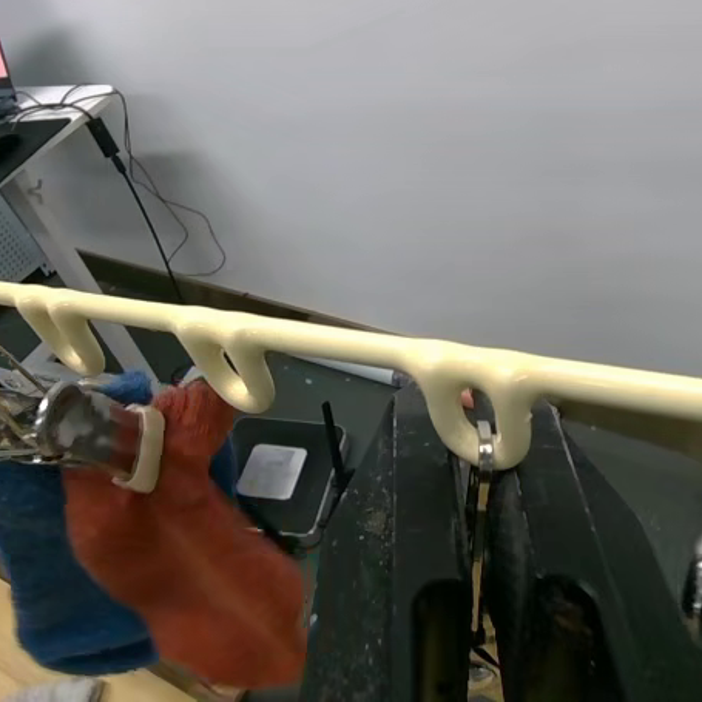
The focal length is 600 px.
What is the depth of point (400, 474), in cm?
7.0
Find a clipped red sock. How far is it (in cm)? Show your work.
Pixel: (175, 551)
Edges: (102, 587), (251, 527)
Span in the image = √((251 - 102)² + (587 - 527)²) = 161 px
Real span ≈ 4.0 cm
Depth = focal length · real span / span in the image = 600 · 4.0 / 161 = 14.9 cm
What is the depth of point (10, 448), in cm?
11.2
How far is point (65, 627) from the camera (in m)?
0.17
